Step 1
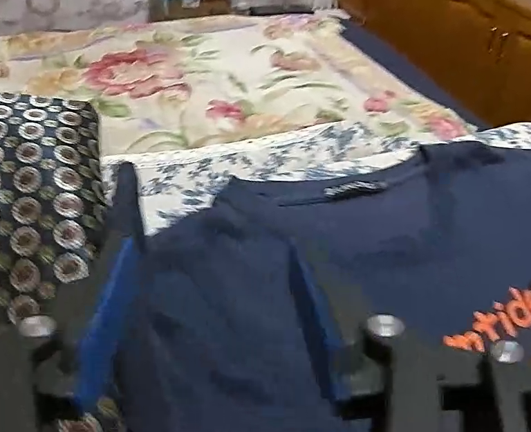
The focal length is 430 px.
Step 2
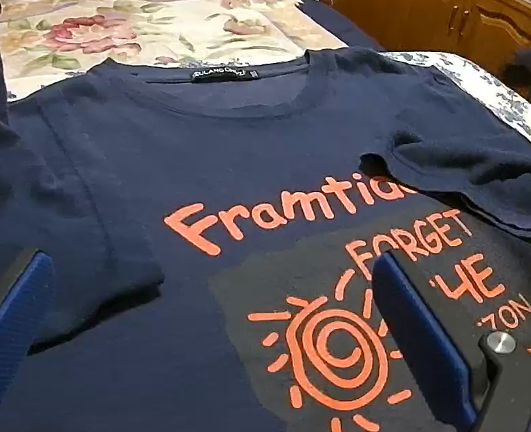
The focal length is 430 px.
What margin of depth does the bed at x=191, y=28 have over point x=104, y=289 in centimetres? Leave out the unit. 93.6
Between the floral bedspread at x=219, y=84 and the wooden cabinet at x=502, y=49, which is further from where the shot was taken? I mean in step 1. wooden cabinet
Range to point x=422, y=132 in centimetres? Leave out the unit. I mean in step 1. 93.8
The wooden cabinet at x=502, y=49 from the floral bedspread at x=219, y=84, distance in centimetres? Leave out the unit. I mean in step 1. 110.1
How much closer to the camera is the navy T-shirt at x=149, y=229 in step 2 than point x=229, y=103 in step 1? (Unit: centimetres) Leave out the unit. 73.6
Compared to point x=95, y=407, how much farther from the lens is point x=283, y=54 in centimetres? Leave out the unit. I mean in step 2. 90.6
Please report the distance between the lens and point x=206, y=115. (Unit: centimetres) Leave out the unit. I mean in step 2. 30.5
